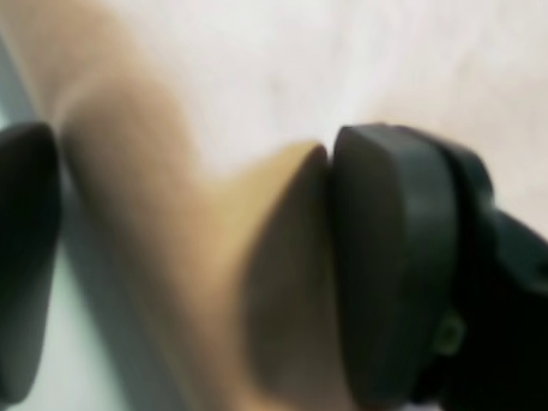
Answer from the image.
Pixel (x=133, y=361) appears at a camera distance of 11.5 centimeters.
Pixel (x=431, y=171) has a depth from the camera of 8.3 centimeters.
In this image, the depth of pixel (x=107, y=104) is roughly 10.3 centimeters.
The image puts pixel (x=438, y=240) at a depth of 8.1 centimeters.
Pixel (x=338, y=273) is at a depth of 10.6 centimeters.
